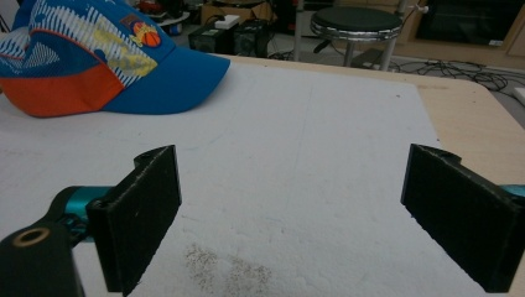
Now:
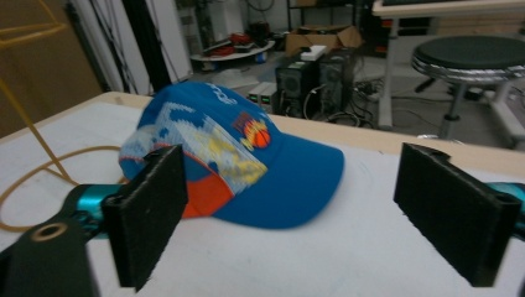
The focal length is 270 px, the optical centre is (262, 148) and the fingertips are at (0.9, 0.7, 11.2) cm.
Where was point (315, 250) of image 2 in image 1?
[199, 122]
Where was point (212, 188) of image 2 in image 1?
[100, 79]
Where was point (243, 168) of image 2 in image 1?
[132, 61]
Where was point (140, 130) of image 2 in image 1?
[14, 32]
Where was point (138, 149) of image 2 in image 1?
[12, 48]
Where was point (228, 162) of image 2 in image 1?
[116, 53]
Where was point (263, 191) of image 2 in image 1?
[153, 82]
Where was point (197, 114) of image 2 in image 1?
[79, 3]
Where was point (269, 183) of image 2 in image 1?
[159, 78]
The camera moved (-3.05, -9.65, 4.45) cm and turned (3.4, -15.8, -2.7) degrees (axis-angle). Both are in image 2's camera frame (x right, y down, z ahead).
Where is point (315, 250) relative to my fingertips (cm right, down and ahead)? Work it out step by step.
In image 1: (199, 122)
Lens distortion: small
Corrected for the turn = (199, 122) rotated by (-3.4, 15.8, 2.7) degrees = (276, 138)
Disparity in y = 138 - 250 = -112 px
Pixels from centre = 138 - 148 = -10 px
Depth = (focal length * move down - pixels from centre * move ahead) / disparity = (270 * (-9.65) - (-10) * 4.45) / (-112) = (-2605.5 - (-44.5)) / (-112) = -2561 / (-112) = 22.9 cm
Right of the camera = (x - centre x) * depth / focal length = (315 - 262) * 22.9 / 270 = 4.5 cm
Down from the camera = (y - centre y) * depth / focal length = (250 - 148) * 22.9 / 270 = 8.7 cm
Offset = (right, down, depth) - fingertips = (4.5, 8.7, 22.9) - (0.9, 0.7, 11.2) = (3.6, 8.0, 11.7) cm
If I closed now, would that point be between the fingertips? no
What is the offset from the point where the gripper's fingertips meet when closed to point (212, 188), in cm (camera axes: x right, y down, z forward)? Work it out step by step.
In image 1: (100, 79)
Lens distortion: small
Corrected for the turn = (100, 79) rotated by (-3.4, 15.8, 2.7) degrees = (193, 97)
Disparity in y = 97 - 188 = -91 px
Pixels from centre = 97 - 148 = -51 px
Depth = (focal length * move down - pixels from centre * move ahead) / disparity = (270 * (-9.65) - (-51) * 4.45) / (-91) = (-2605.5 - (-226.95)) / (-91) = -2378.55 / (-91) = 26.1 cm
Right of the camera = (x - centre x) * depth / focal length = (212 - 262) * 26.1 / 270 = -4.8 cm
Down from the camera = (y - centre y) * depth / focal length = (188 - 148) * 26.1 / 270 = 3.9 cm
Offset = (right, down, depth) - fingertips = (-4.8, 3.9, 26.1) - (0.9, 0.7, 11.2) = (-5.7, 3.2, 14.9) cm
If I closed now, would that point be between the fingertips? no
